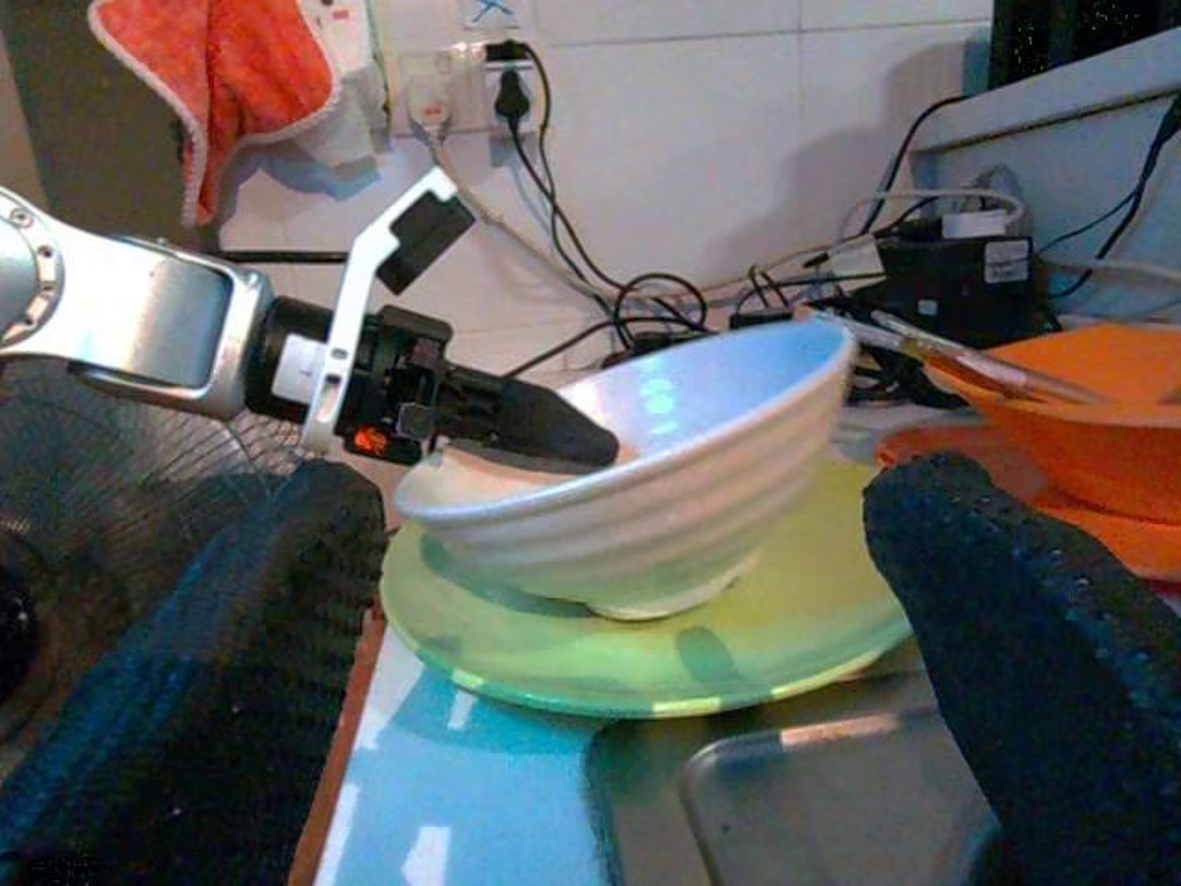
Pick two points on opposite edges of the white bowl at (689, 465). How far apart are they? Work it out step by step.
True size ~ 12.5 cm
Endpoints: (480, 571), (843, 389)
Size in the image = sqrt((843 - 480)**2 + (571 - 389)**2) = 406 px
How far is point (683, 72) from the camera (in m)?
0.775
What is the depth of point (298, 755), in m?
0.074
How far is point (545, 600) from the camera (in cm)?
27.6
